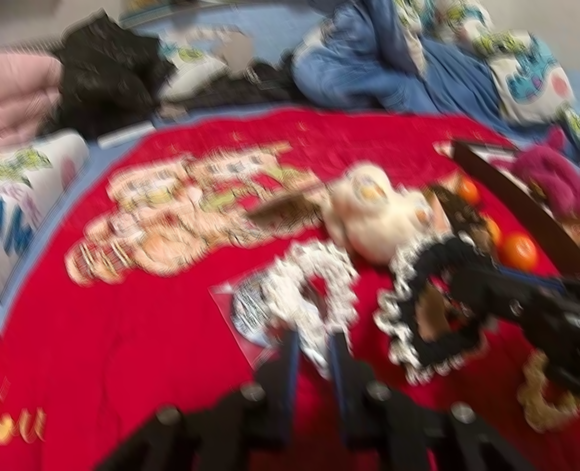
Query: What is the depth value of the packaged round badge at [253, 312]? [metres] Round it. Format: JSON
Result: {"result_m": 0.17}
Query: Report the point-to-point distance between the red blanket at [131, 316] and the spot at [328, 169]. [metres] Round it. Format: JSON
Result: {"result_m": 0.30}
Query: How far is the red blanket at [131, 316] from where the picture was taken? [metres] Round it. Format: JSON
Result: {"result_m": 0.16}
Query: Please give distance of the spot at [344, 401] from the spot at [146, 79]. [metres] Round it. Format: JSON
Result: {"result_m": 1.10}
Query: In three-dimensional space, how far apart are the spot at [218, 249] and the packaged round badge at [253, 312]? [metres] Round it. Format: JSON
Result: {"result_m": 0.08}
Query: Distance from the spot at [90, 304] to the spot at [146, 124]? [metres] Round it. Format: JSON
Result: {"result_m": 0.71}
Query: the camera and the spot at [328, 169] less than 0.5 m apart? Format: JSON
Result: {"result": true}
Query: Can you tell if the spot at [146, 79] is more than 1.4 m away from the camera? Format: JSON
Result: {"result": false}
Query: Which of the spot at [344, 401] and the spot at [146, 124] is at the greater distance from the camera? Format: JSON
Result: {"result": "spot at [146, 124]"}
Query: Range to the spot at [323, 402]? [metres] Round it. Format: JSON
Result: {"result_m": 0.12}
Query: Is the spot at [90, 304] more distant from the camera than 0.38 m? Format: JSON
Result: {"result": false}
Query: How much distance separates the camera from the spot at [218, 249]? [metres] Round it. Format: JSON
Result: {"result_m": 0.22}
